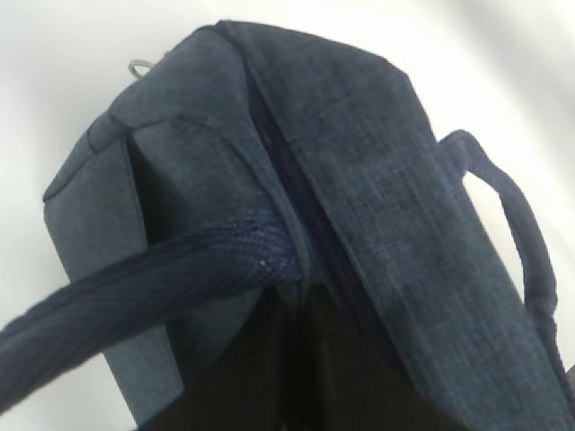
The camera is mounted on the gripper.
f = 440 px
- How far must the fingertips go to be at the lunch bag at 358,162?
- about 4.6 centimeters
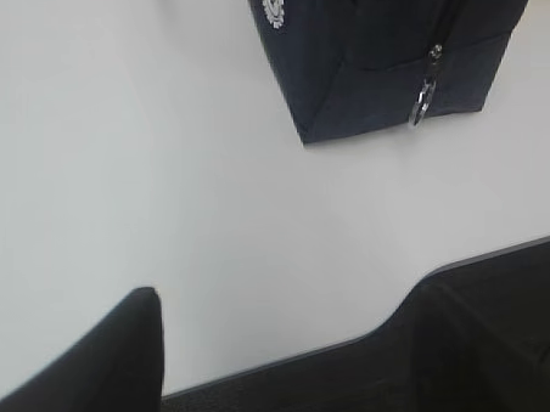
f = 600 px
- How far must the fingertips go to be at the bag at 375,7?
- about 16.9 centimeters
